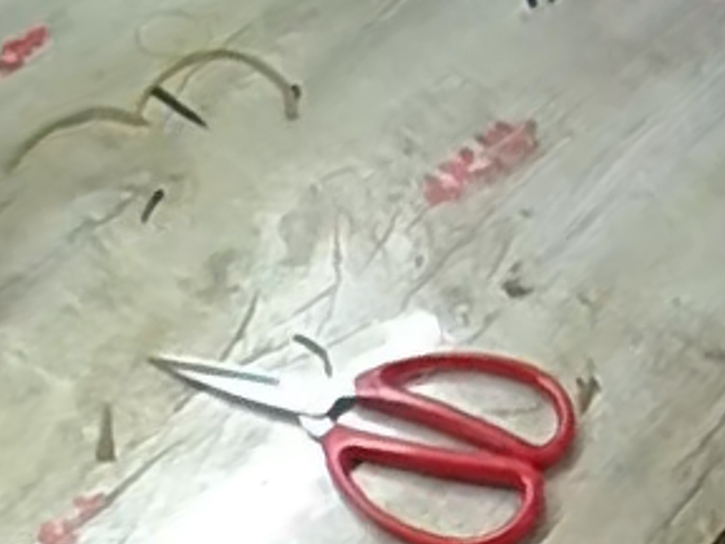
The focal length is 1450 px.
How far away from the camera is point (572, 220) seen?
708mm

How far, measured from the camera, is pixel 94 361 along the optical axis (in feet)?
2.234

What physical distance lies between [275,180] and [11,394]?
0.580 ft

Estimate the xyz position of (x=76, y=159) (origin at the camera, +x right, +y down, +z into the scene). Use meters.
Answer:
(-0.153, -0.060, 0.782)

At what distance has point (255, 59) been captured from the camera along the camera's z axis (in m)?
0.824

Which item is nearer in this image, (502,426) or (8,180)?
(502,426)

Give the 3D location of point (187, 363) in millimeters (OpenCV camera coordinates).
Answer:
(-81, 42, 671)

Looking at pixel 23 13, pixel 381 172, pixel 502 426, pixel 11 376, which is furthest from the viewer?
pixel 23 13

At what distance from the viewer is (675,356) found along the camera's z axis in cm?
63.9

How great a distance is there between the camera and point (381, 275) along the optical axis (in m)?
0.697

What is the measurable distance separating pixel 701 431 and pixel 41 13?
1.594 feet

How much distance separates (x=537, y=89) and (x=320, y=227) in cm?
14.9

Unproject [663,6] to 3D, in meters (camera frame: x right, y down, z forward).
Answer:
(0.172, -0.152, 0.823)

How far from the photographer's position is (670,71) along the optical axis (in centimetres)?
78.3

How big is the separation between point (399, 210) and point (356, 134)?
6.4 cm

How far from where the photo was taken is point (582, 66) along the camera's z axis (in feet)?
2.613

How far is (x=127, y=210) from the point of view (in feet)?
2.464

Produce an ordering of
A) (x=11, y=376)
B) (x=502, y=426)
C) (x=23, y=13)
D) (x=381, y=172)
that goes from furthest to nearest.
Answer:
(x=23, y=13) > (x=381, y=172) > (x=11, y=376) > (x=502, y=426)

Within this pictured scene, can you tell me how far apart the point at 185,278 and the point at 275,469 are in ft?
0.444

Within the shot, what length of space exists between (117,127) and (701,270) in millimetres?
327

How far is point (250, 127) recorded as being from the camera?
2.566ft

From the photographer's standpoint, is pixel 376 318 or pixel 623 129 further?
pixel 623 129

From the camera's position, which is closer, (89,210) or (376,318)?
(376,318)
